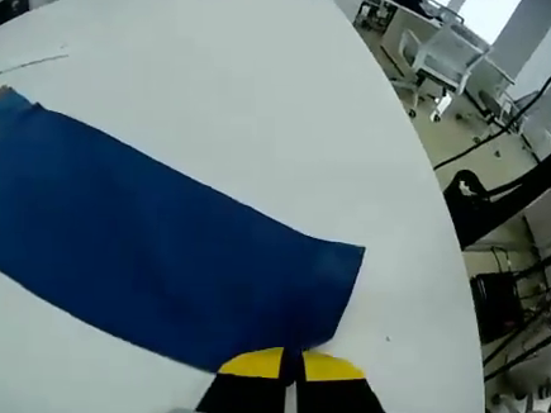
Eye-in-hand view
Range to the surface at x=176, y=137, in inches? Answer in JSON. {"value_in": 7.2}
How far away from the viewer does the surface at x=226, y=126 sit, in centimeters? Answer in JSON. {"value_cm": 19.8}
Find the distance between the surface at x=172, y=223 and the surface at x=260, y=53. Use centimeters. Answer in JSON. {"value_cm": 24.6}
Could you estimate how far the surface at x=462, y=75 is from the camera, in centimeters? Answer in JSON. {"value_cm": 151.5}
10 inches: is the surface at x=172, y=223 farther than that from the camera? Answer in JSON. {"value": false}
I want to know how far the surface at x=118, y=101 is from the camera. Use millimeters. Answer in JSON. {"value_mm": 195}
